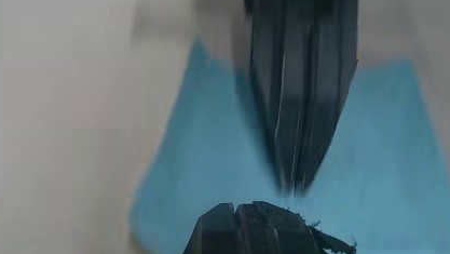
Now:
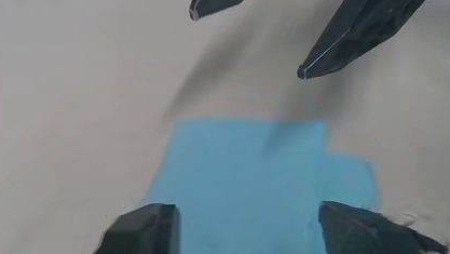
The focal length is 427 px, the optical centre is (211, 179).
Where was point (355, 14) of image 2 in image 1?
moved
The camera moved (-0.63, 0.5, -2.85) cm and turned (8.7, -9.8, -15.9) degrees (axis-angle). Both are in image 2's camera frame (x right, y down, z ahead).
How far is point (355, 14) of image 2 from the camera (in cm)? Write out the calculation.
In image 1: it moved, so can't triangulate
Estimated depth ≈ 14.3 cm
